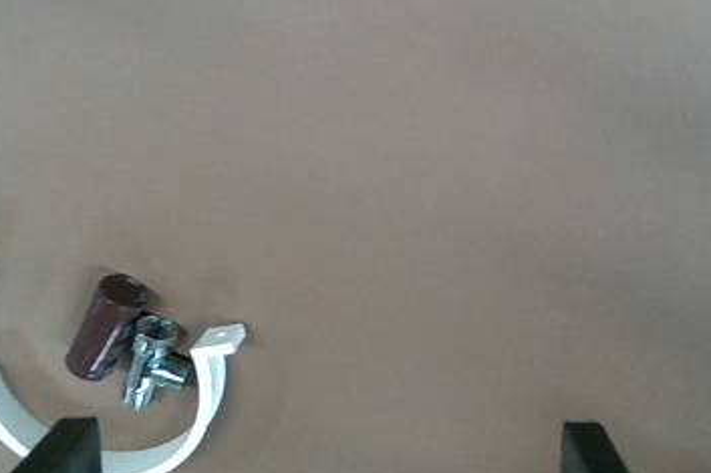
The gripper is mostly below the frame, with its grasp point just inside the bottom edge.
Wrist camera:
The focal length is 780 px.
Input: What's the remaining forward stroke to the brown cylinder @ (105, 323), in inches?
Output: 11.3 in.
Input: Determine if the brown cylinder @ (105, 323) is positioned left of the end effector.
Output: Yep.
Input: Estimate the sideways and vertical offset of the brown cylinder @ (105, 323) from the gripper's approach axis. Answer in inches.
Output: Left 5.9 in and down 2.1 in.
